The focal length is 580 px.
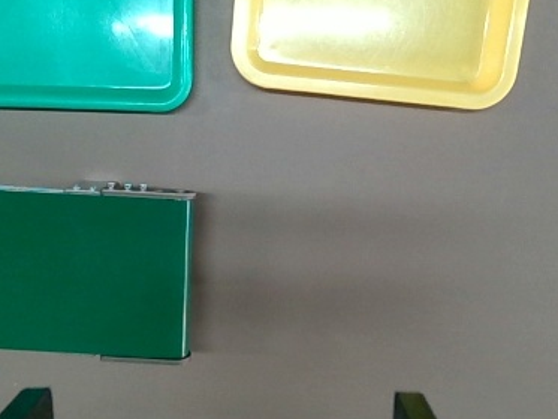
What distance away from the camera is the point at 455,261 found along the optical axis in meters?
0.589

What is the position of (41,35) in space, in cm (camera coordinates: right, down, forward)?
(-22.9, -16.8, 54.6)

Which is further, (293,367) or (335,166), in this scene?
(293,367)

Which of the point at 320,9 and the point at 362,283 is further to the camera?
the point at 362,283

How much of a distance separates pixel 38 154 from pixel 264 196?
227mm

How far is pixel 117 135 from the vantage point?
56.3 cm

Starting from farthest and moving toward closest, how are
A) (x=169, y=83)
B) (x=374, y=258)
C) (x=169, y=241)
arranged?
(x=374, y=258)
(x=169, y=83)
(x=169, y=241)

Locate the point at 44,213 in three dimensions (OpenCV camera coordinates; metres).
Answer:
(-0.207, 0.003, 0.506)

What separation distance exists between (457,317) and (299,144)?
0.791ft

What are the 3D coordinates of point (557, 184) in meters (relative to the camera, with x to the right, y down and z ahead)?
(0.275, -0.025, 0.577)

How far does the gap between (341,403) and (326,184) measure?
0.233 m

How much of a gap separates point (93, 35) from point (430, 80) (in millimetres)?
326

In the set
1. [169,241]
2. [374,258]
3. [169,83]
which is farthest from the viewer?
[374,258]

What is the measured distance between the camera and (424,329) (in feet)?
1.976

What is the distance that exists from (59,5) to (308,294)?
37.3cm

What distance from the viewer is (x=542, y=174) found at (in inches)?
22.63

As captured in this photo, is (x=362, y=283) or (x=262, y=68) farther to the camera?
(x=362, y=283)

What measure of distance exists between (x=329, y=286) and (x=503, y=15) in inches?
12.15

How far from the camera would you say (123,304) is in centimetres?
52.4

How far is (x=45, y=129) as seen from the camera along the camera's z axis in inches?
22.09

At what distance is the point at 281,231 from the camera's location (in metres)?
0.582

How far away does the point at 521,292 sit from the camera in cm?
59.7

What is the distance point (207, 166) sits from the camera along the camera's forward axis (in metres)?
0.569
